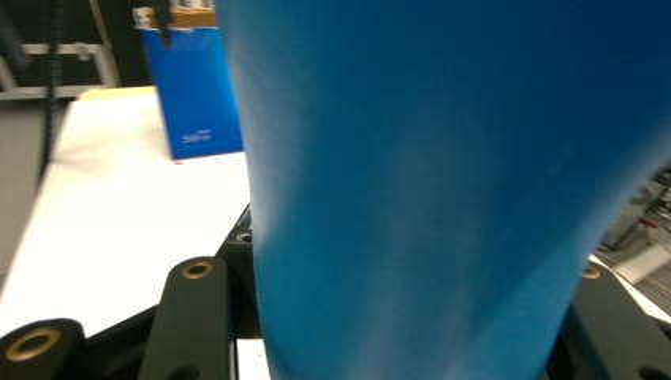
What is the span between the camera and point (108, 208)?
37.4 centimetres

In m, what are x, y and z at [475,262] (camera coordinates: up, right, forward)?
(-0.010, 0.020, 0.049)

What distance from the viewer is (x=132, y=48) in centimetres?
160.0

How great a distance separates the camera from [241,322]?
0.083 meters

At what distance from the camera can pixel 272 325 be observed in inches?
2.86

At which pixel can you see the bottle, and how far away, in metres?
[426, 173], 0.043 metres

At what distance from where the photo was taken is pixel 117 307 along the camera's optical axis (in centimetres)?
28.5

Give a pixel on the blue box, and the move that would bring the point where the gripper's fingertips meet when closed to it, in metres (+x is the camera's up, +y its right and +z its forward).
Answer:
(195, 87), offset (0.128, -0.176, 0.299)

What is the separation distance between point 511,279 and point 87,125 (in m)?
0.605

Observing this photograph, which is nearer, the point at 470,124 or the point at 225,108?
the point at 470,124

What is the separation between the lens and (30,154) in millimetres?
1514

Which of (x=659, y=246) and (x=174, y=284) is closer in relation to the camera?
(x=174, y=284)

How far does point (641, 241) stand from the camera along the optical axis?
4.599ft

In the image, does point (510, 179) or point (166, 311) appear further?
point (166, 311)

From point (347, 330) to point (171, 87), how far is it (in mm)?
417

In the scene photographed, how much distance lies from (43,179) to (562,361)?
20.54 inches

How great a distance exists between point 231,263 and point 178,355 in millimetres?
31

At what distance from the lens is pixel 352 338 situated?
6.2 cm

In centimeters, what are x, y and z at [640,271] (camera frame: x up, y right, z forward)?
(-31.0, 114.9, 128.7)
